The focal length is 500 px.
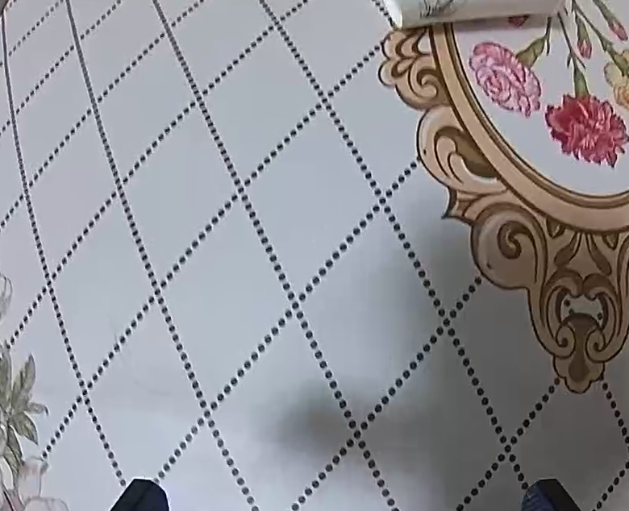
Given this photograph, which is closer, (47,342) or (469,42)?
(47,342)

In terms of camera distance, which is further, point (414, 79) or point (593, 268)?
point (414, 79)

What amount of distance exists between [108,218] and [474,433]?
0.20 metres

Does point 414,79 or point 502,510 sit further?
point 414,79

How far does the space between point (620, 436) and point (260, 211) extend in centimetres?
19.7

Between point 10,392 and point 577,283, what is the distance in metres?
0.29

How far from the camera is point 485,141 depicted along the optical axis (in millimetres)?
226

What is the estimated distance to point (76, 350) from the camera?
0.22 metres

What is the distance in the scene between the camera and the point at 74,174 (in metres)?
0.24

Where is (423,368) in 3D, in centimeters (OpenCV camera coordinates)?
(4.6, 4.7, 20.0)

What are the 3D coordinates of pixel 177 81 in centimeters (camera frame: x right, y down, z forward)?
(-7.4, -9.6, 25.0)

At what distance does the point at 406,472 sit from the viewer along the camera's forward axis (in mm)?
189

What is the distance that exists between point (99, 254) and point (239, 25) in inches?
5.72

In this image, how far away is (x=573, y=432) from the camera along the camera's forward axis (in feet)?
0.61

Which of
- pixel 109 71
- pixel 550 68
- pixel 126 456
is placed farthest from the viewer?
pixel 109 71

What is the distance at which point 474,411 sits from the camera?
0.634 ft

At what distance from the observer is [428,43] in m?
0.24

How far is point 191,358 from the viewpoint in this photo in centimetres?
21.0

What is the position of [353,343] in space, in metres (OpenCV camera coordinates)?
(0.017, 0.037, 0.206)

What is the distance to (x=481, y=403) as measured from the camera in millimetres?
194

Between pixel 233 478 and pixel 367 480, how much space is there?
58 mm

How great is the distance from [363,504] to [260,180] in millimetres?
153

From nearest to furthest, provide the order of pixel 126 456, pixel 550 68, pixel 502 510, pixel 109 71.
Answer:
pixel 502 510 < pixel 126 456 < pixel 550 68 < pixel 109 71
